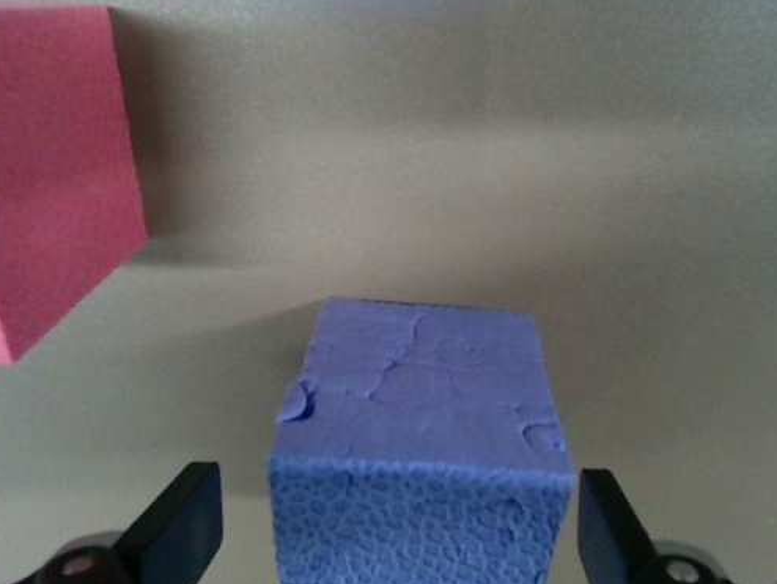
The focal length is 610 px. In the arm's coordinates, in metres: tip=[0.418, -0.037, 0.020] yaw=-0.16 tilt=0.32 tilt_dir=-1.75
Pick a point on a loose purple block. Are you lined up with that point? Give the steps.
Loose purple block: pixel (422, 436)
Spot straight below the gripper: (400, 500)
Offset right in the picture ~ 0.008 m
Offset up in the picture ~ 0.041 m
Picture right, in the arm's axes = (cos(yaw), sin(yaw)) = (cos(-0.16), sin(-0.16)) = (0.987, -0.159)
Picture up, in the arm's axes = (-sin(yaw), cos(yaw)) = (0.159, 0.987)
Move = offset right * picture right + offset up * picture up = 0.008 * (0.987, -0.159) + 0.041 * (0.159, 0.987) = (0.014, 0.039) m
Target = tip + move = (0.418, -0.037) + (0.014, 0.039) = (0.432, 0.002) m
Distance to move = sqrt(0.014**2 + 0.039**2) = 0.041 m
Lined up (within 0.02 m)? 0.041 >= 0.02, so no
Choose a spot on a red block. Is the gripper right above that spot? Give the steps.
Red block: pixel (25, 177)
Spot straight below the gripper: (400, 500)
Offset right in the picture ~ -0.065 m
Offset up in the picture ~ 0.095 m
Picture right, in the arm's axes = (cos(yaw), sin(yaw)) = (cos(-0.16), sin(-0.16)) = (0.987, -0.159)
Picture up, in the arm's axes = (-sin(yaw), cos(yaw)) = (0.159, 0.987)
Move = offset right * picture right + offset up * picture up = -0.065 * (0.987, -0.159) + 0.095 * (0.159, 0.987) = (-0.049, 0.104) m
Target = tip + move = (0.418, -0.037) + (-0.049, 0.104) = (0.369, 0.067) m
Distance to move = sqrt((-0.049)**2 + 0.104**2) = 0.115 m
Lined up (within 0.02 m)? 0.115 >= 0.02, so no
